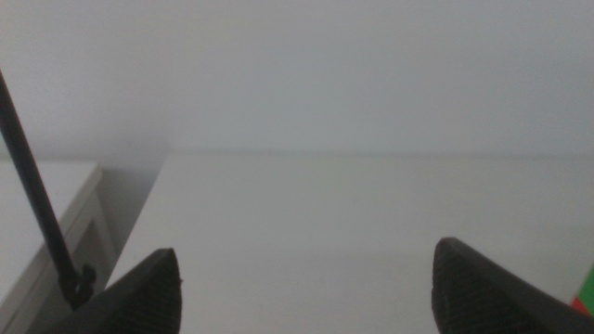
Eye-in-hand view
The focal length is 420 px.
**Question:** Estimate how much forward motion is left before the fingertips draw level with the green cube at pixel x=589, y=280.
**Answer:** Approximately 21.8 centimeters.

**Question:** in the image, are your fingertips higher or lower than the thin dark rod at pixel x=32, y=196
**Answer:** Lower.

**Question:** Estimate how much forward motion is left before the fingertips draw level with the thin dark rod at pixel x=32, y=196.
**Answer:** Approximately 29.2 centimeters.

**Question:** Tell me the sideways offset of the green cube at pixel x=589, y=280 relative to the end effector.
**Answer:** Right: 26.2 centimeters.

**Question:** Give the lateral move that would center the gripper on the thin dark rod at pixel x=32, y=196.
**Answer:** Left: 27.2 centimeters.

